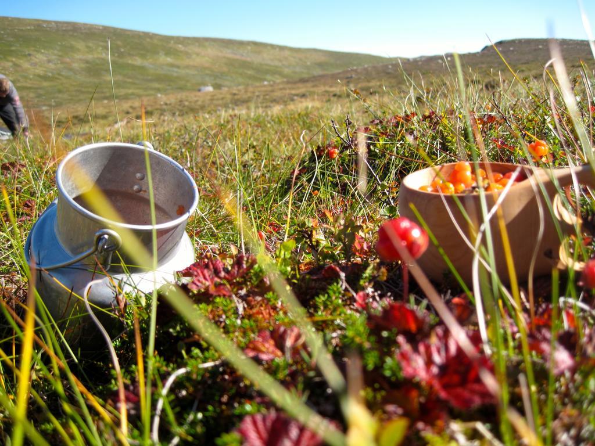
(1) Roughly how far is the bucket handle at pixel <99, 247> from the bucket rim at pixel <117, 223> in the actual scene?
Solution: ~2.5 centimetres
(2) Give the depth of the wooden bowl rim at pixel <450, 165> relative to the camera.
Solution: The wooden bowl rim at pixel <450, 165> sits about 48.2 centimetres away.
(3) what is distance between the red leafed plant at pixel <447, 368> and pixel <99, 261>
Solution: Just about 30.5 centimetres.
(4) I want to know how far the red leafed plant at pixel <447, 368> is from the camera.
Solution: About 31.2 centimetres from the camera.
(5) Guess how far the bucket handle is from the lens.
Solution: It's about 47.7 centimetres away.
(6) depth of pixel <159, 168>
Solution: That's 58.2 centimetres.
